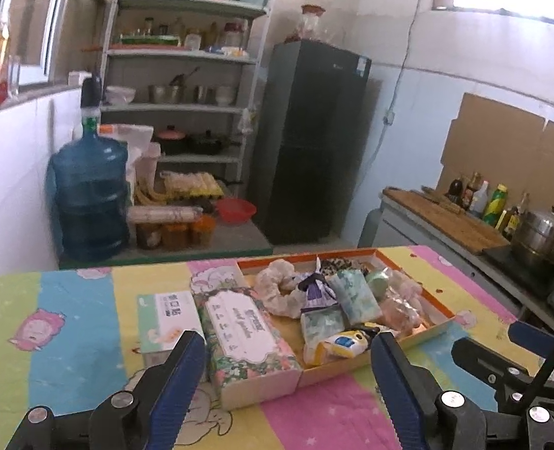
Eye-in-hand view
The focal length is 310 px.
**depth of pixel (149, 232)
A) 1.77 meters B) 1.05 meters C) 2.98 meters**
B) 1.05 meters

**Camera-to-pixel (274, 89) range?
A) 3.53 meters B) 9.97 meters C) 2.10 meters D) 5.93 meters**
C) 2.10 meters

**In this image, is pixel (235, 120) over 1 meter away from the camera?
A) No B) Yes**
B) Yes

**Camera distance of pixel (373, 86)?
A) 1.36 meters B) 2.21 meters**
B) 2.21 meters

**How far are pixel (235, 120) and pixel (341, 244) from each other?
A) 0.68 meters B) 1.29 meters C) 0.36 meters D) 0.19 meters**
B) 1.29 meters

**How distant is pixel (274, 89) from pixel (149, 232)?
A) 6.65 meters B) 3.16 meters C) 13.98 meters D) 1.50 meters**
D) 1.50 meters

